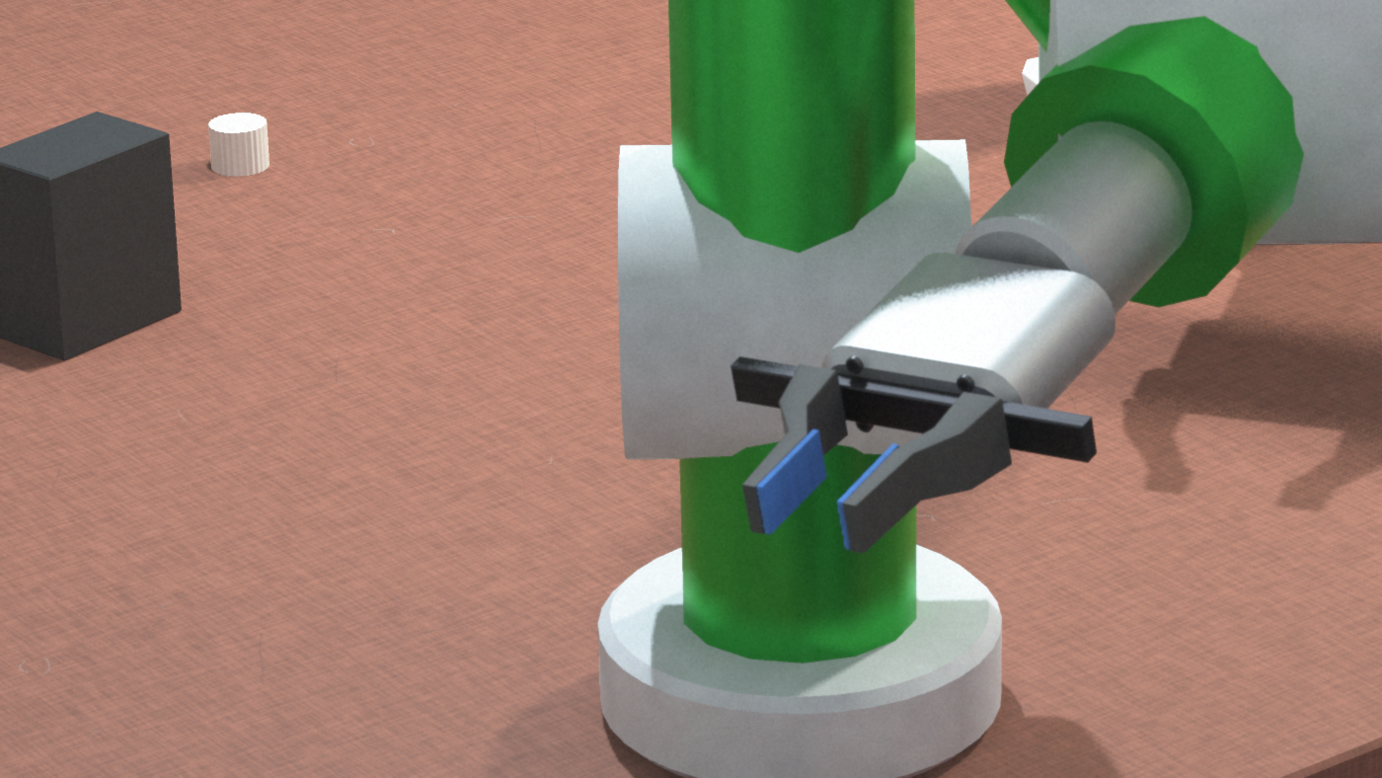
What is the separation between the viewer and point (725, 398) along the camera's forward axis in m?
1.455

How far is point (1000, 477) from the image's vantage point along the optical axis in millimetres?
1711

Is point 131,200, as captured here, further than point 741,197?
Yes

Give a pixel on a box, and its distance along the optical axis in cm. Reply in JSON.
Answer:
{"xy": [86, 235], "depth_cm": 182.1}

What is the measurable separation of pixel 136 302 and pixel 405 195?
171mm

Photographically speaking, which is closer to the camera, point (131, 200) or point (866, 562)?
point (866, 562)

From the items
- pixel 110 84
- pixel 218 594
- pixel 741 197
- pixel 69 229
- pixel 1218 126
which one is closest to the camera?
pixel 1218 126

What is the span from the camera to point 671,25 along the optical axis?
57.01 inches

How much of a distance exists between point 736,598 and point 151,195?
43.5 cm

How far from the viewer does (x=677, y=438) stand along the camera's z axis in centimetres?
147.0

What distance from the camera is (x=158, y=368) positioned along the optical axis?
182.0cm

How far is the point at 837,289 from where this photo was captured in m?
1.443

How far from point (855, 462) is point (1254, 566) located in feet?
0.721

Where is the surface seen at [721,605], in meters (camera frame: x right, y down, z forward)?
(0.010, 0.069, 1.505)

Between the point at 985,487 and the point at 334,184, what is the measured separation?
0.411 meters

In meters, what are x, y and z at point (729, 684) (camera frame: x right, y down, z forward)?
(0.012, 0.094, 1.489)

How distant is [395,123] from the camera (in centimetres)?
206.4

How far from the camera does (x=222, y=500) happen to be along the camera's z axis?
5.605 feet
